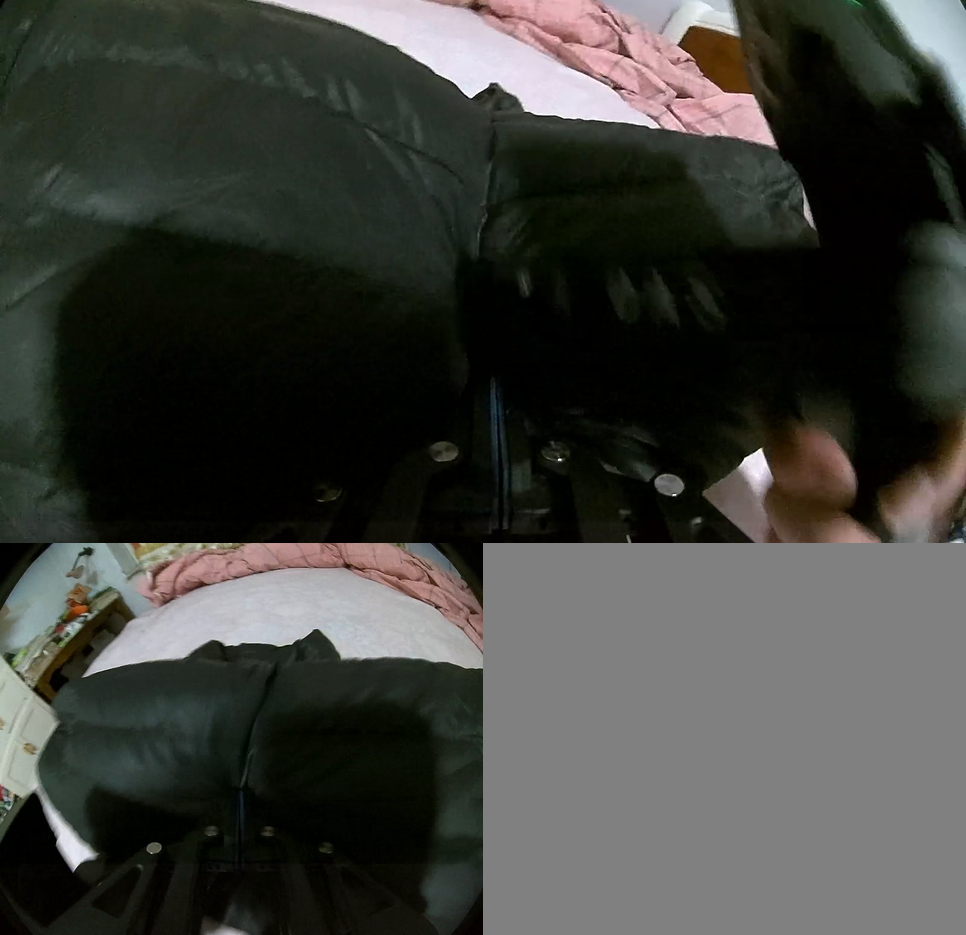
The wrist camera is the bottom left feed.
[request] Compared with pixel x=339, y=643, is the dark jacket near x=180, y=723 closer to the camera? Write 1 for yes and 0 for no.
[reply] 1
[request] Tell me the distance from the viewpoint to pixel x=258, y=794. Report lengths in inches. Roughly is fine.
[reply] 5 in
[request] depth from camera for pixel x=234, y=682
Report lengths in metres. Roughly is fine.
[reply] 0.12 m
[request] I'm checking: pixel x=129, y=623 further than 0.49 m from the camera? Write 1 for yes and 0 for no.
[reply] 1
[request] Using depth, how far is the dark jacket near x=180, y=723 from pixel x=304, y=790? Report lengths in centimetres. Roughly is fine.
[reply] 9 cm
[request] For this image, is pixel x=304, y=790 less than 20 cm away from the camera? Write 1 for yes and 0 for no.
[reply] 1
